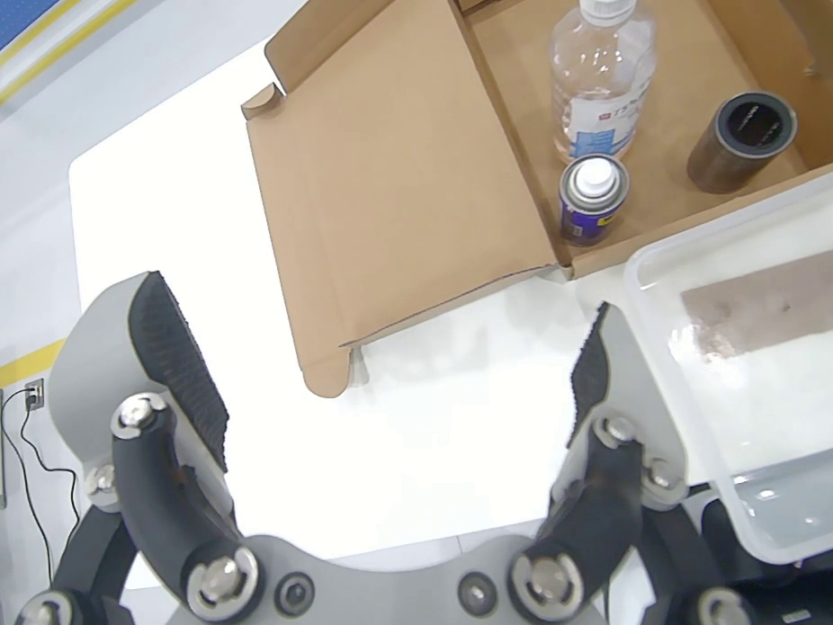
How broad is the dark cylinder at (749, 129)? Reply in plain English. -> About 4.8 centimetres, judging by the image.
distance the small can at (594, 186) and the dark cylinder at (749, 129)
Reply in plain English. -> ~13.7 centimetres
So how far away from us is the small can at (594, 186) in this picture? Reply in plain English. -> Depth: 27.9 centimetres.
